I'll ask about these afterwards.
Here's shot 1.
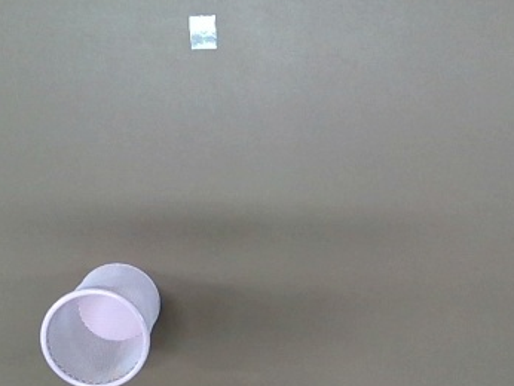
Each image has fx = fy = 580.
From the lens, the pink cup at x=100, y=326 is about 57 centimeters away.
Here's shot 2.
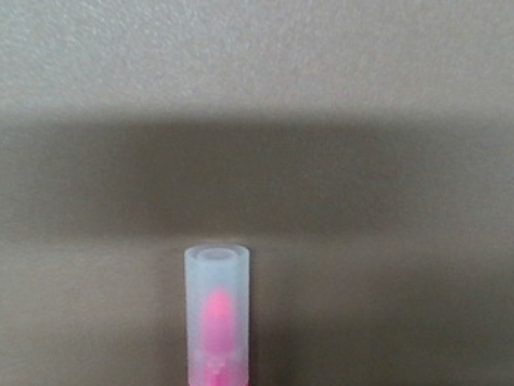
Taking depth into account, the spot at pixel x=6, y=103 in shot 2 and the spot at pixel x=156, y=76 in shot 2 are 3 centimeters apart.
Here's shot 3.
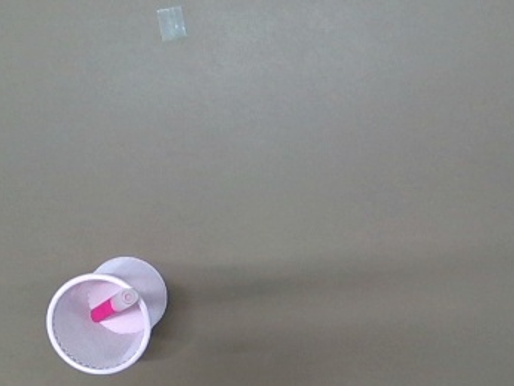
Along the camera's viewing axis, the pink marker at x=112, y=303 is 52 centimeters out.
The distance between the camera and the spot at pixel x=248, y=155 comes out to 58 centimeters.
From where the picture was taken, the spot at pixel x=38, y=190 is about 59 centimeters away.
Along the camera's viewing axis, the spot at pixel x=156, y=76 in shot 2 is 14 centimeters out.
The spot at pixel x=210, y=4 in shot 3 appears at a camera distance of 56 centimeters.
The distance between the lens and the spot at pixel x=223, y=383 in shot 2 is 14 centimeters.
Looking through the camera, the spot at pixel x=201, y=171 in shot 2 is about 14 centimeters away.
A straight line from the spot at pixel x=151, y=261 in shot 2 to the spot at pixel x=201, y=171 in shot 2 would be 3 centimeters long.
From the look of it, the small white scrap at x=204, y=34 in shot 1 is 54 centimeters from the camera.
